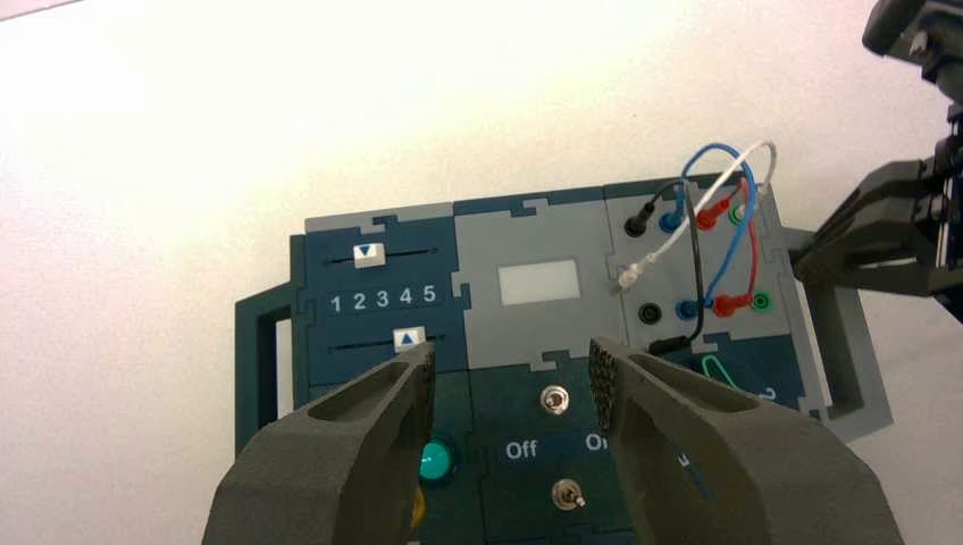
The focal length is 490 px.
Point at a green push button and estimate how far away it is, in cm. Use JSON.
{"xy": [435, 460], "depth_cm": 27.9}
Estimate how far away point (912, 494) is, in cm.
35.5
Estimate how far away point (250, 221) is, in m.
0.429
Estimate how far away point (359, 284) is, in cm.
31.8
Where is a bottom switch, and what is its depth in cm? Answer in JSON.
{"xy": [569, 495], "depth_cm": 28.0}
